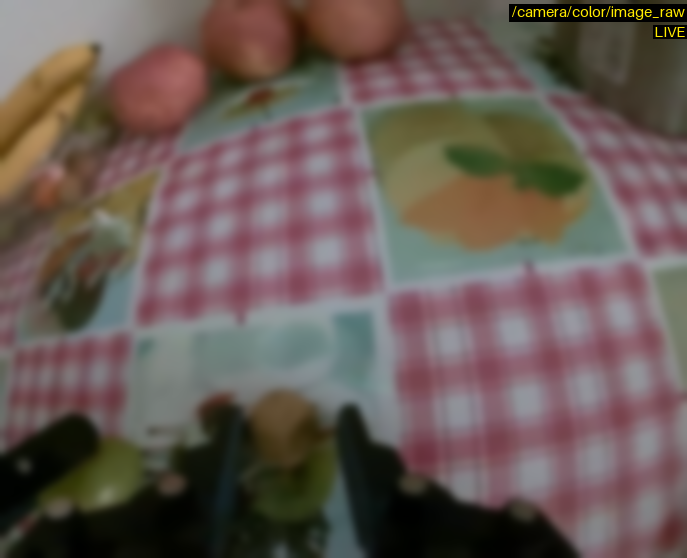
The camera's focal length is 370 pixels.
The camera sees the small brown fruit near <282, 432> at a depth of 10.8 cm.
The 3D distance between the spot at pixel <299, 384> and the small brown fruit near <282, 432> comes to 2.8 cm.
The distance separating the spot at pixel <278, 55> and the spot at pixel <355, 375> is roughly 22.3 cm.
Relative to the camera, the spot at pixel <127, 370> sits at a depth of 15.3 cm.
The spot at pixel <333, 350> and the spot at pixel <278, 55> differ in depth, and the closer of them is the spot at pixel <333, 350>.
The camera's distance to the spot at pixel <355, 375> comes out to 13.3 cm.
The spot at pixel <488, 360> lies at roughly 12.5 cm from the camera.
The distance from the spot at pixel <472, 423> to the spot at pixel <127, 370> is 15.4 cm.
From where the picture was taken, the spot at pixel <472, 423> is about 11.6 cm away.
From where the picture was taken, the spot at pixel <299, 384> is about 13.5 cm away.
